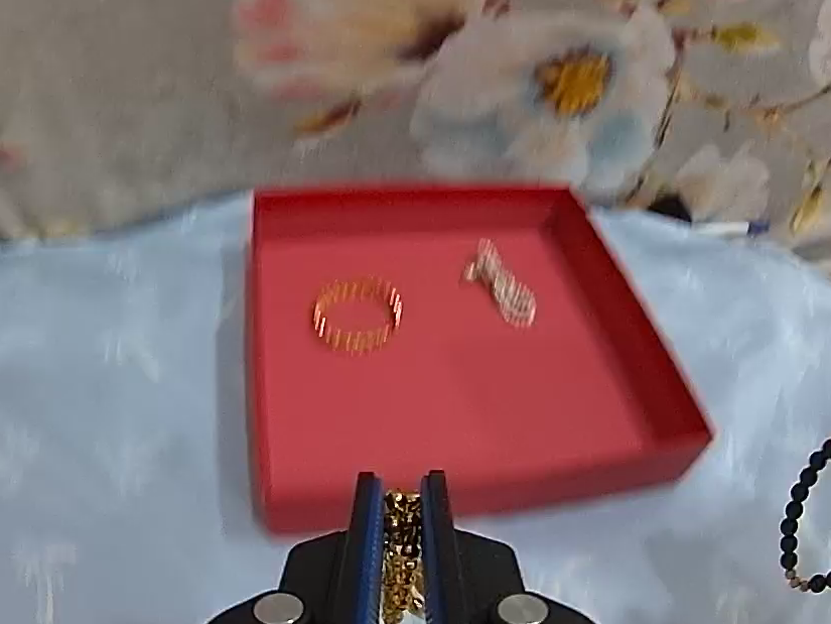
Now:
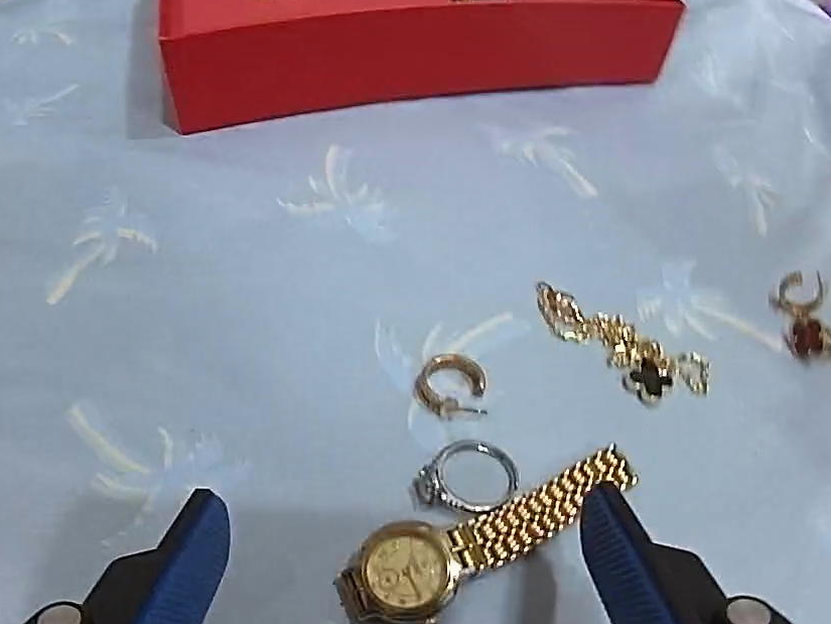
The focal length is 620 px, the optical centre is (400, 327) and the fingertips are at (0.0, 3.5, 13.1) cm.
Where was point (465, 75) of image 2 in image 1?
[517, 503]
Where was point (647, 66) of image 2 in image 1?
[673, 475]
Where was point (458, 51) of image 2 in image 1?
[507, 471]
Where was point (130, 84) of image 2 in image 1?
[220, 454]
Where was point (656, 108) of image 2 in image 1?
[673, 516]
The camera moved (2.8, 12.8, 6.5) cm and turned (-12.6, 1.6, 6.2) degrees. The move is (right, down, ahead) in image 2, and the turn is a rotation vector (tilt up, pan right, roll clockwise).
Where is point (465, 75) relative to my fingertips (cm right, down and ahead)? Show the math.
Match in image 1: (517, 503)
Lens distortion: too large to triangulate
Estimated depth ≈ 25.7 cm
Right of the camera ≈ 2.9 cm
Down from the camera ≈ -11.1 cm
From the fingertips = (right, down, depth) - fingertips = (2.9, -11.1, 25.7) - (0.0, 3.5, 13.1) = (2.9, -14.6, 12.6) cm
If I closed now, would that point be between the fingertips? no
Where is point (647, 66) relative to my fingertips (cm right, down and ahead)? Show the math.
Match in image 1: (673, 475)
Lens distortion: too large to triangulate
Estimated depth ≈ 27.7 cm
Right of the camera ≈ 12.5 cm
Down from the camera ≈ -13.2 cm
From the fingertips = (right, down, depth) - fingertips = (12.5, -13.2, 27.7) - (0.0, 3.5, 13.1) = (12.5, -16.7, 14.6) cm
If I closed now, would that point be between the fingertips? no
